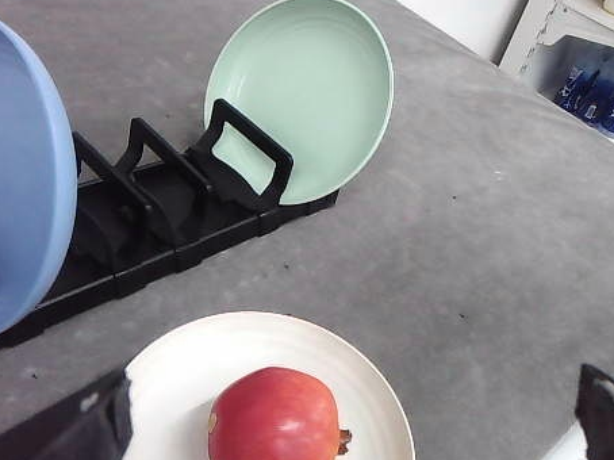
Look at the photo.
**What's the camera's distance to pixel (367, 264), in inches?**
22.8 in

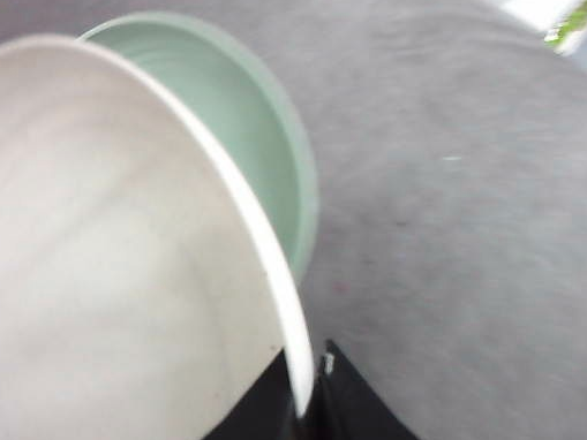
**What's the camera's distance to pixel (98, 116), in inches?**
6.5 in

